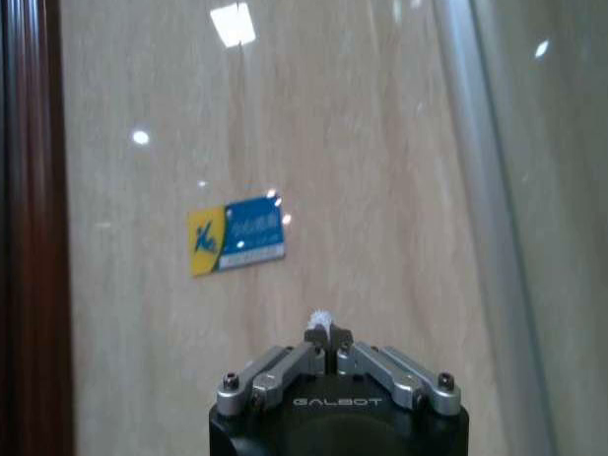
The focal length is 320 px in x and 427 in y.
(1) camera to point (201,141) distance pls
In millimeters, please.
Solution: 419mm.
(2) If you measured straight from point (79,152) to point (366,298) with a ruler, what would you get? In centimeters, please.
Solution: 40.7cm.
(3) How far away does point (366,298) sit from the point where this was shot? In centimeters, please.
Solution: 38.2cm.
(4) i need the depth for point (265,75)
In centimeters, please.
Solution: 42.4cm.
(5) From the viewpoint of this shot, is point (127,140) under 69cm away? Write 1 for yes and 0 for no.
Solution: 1
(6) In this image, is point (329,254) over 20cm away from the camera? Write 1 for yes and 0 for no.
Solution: 1
